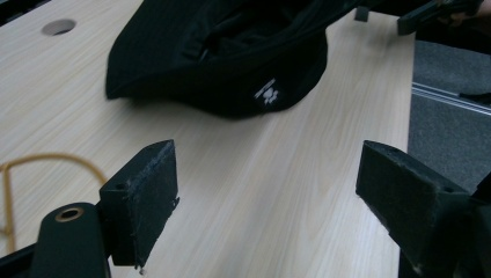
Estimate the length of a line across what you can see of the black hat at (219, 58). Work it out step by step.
Actual size ≈ 25.9 cm
Edge pixels: (109, 58), (325, 58)
Apparent size = 325 − 109 = 216 px
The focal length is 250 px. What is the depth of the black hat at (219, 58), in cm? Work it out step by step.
Depth = focal length × actual size ÷ apparent size = 250 × 25.9 ÷ 216 = 30.0 cm
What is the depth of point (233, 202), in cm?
22.5
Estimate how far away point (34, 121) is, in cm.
27.9
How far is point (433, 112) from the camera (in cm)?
114.6
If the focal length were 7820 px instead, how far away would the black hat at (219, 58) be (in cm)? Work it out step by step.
Depth = focal length × actual size ÷ apparent size = 7820 × 25.9 ÷ 216 = 937.7 cm
